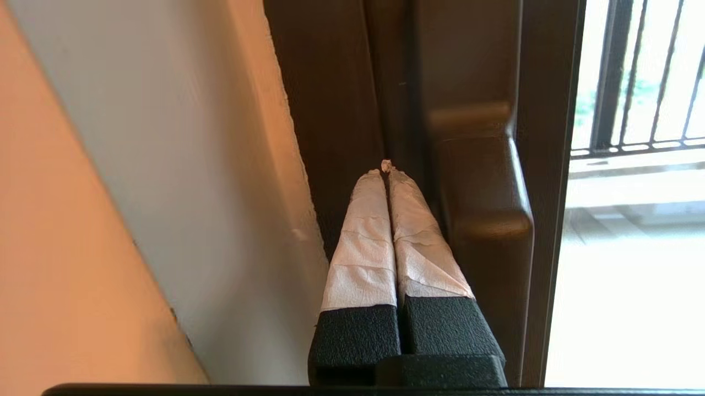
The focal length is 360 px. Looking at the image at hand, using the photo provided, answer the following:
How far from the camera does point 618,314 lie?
117.9cm

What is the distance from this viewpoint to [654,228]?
145.4cm

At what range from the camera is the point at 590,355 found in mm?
1085

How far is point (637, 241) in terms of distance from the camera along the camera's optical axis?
1418 millimetres

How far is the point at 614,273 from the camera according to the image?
1319mm

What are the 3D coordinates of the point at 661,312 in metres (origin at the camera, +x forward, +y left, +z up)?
(1.152, -1.012, -0.362)

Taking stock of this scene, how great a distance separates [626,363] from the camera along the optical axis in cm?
104.2

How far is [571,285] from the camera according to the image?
131.2cm

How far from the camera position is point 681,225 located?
1.44 metres

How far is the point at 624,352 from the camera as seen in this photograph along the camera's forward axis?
42.12 inches
